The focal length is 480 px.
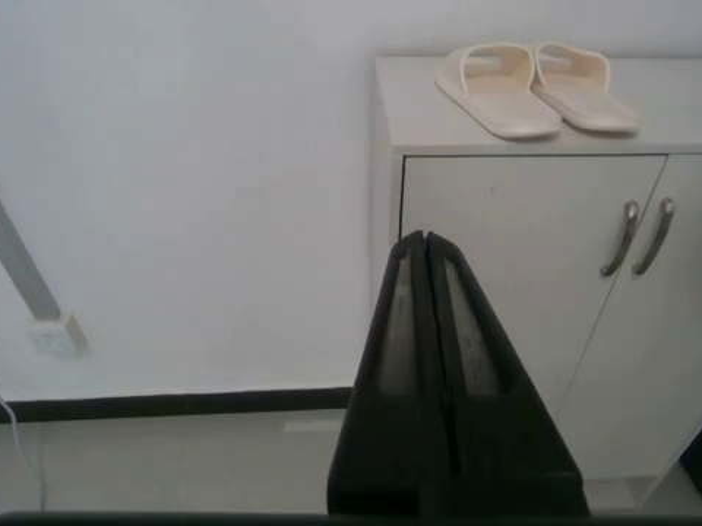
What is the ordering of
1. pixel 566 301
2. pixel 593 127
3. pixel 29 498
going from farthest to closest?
pixel 29 498 > pixel 566 301 > pixel 593 127

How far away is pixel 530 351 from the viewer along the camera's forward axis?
0.548 meters

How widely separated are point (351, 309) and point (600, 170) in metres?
0.525

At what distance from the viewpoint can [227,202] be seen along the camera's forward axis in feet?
2.343

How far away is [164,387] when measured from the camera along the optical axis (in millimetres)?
955

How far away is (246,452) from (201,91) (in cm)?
67.3

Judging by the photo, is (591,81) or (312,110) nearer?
(591,81)

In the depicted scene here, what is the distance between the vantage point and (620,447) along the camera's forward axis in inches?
28.00

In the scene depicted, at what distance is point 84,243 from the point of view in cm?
74.6

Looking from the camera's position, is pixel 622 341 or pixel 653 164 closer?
pixel 653 164

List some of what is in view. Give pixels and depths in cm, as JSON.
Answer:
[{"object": "doors", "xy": [534, 249], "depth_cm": 44.8}, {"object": "paired handles", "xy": [631, 234], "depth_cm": 42.8}]

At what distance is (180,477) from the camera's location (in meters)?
0.913

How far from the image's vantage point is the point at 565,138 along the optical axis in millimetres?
388

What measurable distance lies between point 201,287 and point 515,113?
1.934ft

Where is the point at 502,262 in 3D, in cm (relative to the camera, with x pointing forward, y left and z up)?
(45.5, -14.9, 0.1)

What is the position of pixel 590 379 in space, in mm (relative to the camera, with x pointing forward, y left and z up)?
(593, -312, -151)

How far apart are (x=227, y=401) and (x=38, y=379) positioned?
0.342 m

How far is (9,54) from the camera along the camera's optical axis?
586 millimetres
